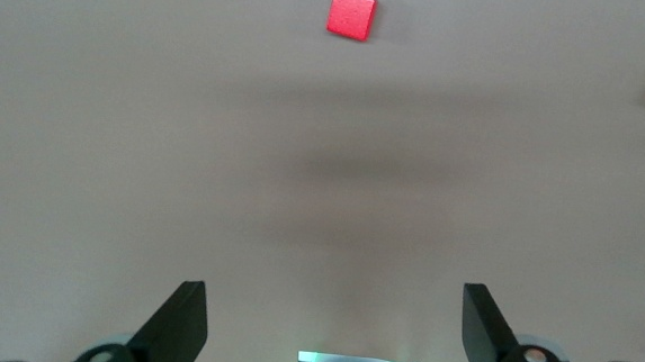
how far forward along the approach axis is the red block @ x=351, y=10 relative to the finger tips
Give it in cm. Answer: 36.9 centimetres
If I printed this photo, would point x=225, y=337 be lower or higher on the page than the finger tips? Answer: lower
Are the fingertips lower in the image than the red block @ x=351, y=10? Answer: yes
